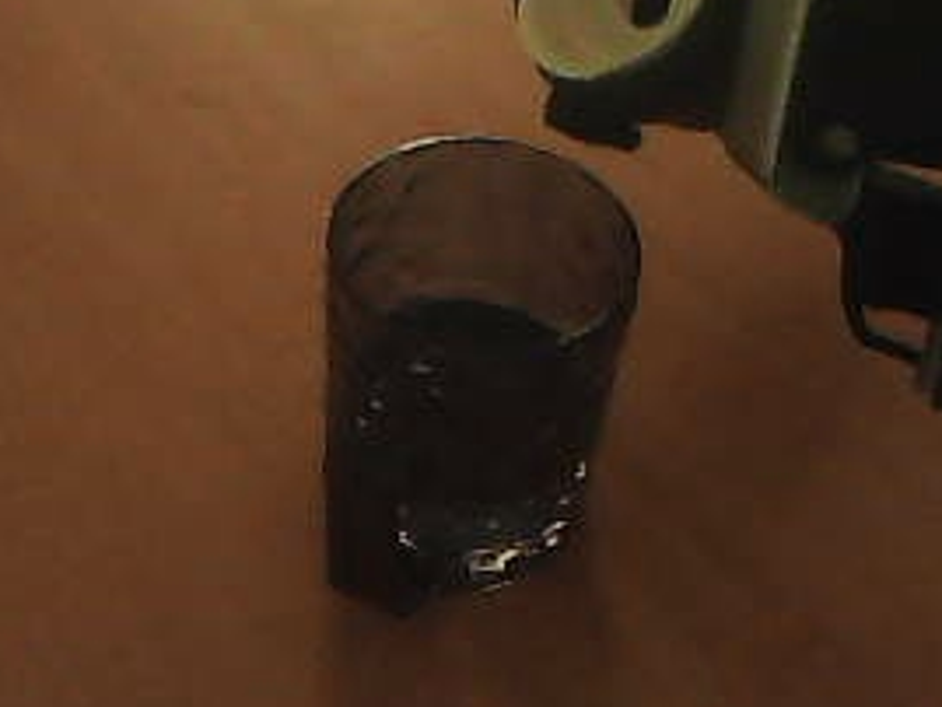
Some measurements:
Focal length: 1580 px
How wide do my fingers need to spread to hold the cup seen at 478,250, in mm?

69 millimeters wide.

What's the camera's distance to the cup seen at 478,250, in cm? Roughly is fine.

Approximately 43 centimeters.

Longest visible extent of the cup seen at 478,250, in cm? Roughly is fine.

Looks like 12 centimeters.

